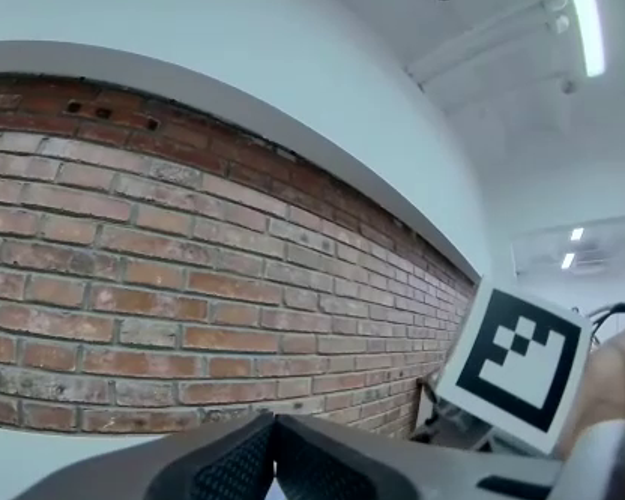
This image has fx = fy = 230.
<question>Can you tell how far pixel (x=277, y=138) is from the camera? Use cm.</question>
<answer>61.1 centimetres</answer>
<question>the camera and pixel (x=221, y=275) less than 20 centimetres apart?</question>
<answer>no</answer>
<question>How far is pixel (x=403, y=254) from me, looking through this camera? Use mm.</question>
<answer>1052 millimetres</answer>
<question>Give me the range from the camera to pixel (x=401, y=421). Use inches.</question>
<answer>33.7 inches</answer>
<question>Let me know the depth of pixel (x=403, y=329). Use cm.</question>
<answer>94.3 centimetres</answer>
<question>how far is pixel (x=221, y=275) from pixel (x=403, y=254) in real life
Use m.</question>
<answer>0.849 metres</answer>
